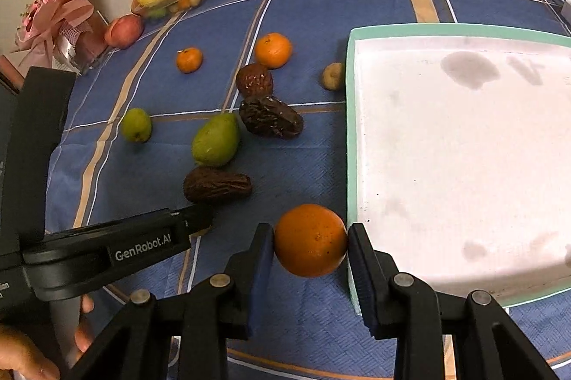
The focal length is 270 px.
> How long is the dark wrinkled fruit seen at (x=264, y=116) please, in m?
0.052 metres
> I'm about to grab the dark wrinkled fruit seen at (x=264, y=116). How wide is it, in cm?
3.2 centimetres
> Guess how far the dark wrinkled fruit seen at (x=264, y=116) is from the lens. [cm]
20.5 centimetres
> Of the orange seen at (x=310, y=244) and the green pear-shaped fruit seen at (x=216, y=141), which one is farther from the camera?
the green pear-shaped fruit
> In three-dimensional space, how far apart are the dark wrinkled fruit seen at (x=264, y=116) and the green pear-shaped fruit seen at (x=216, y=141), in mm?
43 millimetres
